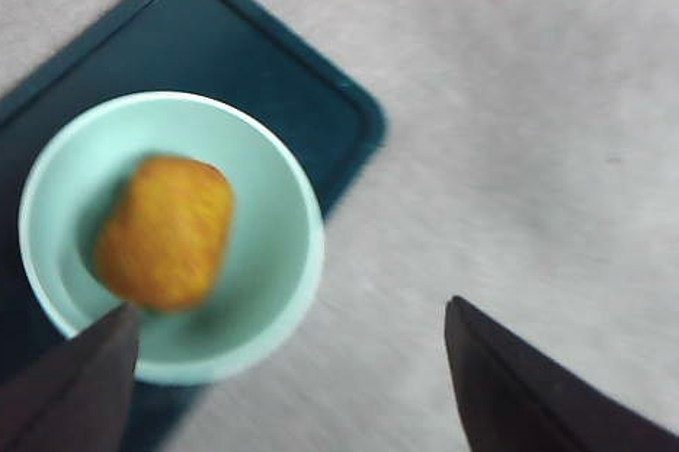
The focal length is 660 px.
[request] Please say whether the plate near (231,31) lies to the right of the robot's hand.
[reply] no
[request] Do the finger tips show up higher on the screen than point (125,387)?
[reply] Yes.
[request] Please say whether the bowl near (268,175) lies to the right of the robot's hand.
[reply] no
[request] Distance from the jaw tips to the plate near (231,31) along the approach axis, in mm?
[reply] 286 millimeters more.
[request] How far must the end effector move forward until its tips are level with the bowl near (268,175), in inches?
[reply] Approx. 7.2 inches.
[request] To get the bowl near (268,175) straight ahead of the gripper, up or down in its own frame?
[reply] Move down.
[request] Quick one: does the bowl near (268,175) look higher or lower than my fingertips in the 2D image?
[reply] The bowl near (268,175) is higher in the 2D image.
